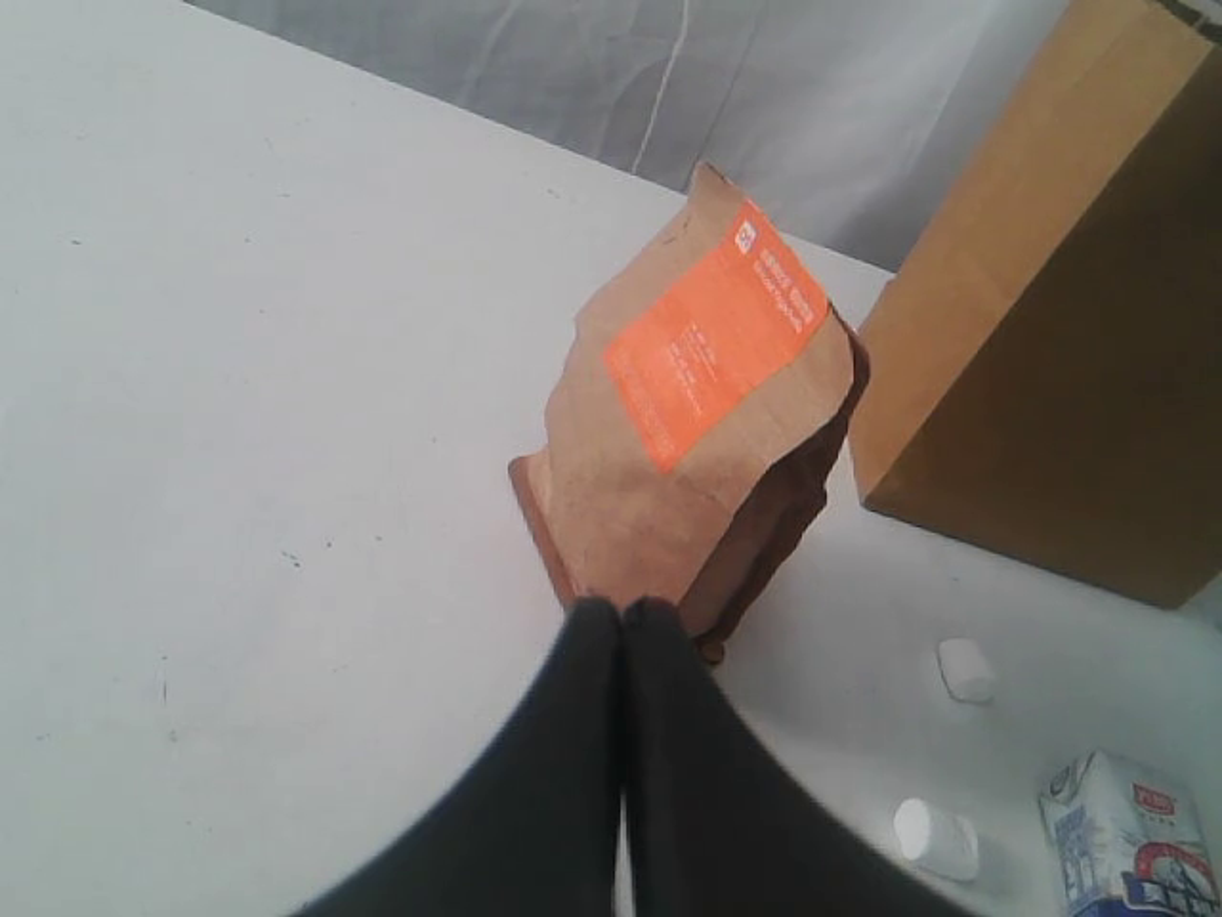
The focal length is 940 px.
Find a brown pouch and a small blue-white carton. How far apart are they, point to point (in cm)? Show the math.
Brown pouch: pixel (697, 442), depth ≈ 33.1 cm
Small blue-white carton: pixel (1125, 841), depth ≈ 37.1 cm
Gap in the image plane ≈ 23.2 cm
Depth gap = 37.1 − 33.1 = 4.0 cm
Distance = √(gap in the image plane² + depth gap²) = √(23.2² + 4.0²) = 23.5 cm
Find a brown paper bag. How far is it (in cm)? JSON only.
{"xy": [1068, 323], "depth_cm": 42.1}
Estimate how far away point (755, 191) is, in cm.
86.1
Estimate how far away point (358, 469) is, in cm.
41.6
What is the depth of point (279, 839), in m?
0.293
